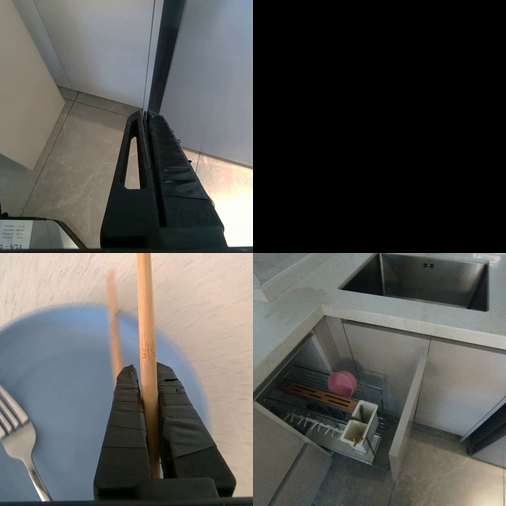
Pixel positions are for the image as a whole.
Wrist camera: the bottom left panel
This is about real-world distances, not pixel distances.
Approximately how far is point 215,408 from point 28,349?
183 millimetres

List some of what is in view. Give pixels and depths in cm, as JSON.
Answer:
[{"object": "plate", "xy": [58, 369], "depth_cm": 21.1}]

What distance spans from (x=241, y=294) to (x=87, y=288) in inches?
6.61

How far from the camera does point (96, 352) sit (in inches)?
8.55

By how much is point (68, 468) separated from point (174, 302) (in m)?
0.192

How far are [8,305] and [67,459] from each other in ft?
0.510

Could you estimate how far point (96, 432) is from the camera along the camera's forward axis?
8.07 inches

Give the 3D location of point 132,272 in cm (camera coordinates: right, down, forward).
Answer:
(0.6, -11.4, 24.4)

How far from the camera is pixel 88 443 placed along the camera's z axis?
202mm

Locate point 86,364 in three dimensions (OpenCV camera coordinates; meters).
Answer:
(-0.038, -0.014, 0.216)

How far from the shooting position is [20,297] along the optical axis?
0.221 m

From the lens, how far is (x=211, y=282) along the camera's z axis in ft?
0.826

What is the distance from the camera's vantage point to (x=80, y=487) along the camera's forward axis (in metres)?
0.191

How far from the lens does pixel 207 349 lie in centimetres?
23.4

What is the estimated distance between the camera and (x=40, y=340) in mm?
208
